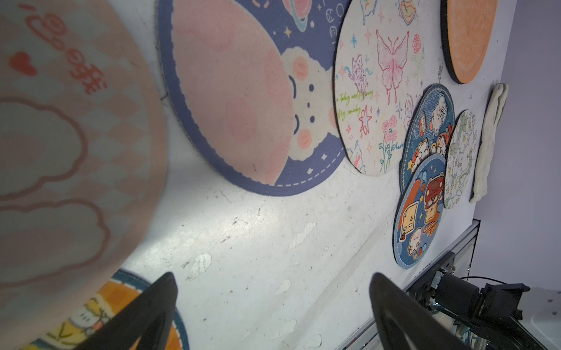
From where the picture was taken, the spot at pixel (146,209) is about 10.7 centimetres away.
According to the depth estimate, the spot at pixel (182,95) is 10.8 centimetres from the camera.
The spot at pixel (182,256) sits 12.4 centimetres from the camera.
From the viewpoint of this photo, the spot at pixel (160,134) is 10.6 centimetres away.
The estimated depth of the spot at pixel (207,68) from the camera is 11.3 centimetres.
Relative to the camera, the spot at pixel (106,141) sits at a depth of 9.4 centimetres.
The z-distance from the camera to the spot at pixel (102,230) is 9.8 centimetres.
